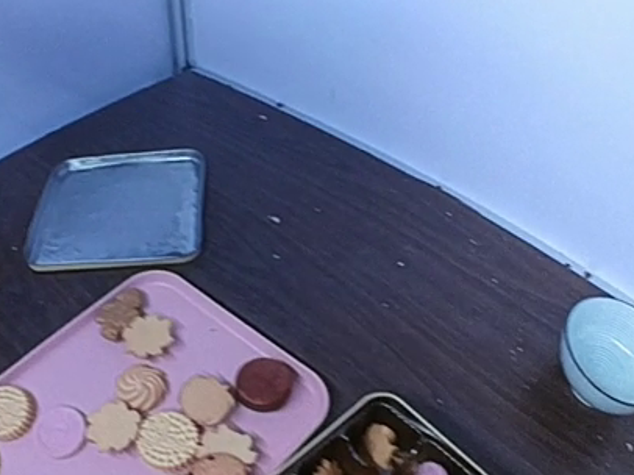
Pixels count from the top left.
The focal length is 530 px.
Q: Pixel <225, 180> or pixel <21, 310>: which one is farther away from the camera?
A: pixel <225, 180>
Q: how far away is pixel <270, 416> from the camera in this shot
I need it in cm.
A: approximately 38.4 cm
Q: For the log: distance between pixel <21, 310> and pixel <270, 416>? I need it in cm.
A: approximately 26.0 cm
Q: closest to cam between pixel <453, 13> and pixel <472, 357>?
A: pixel <472, 357>
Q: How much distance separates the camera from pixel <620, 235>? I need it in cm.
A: approximately 51.0 cm
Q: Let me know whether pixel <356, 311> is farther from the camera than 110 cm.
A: no
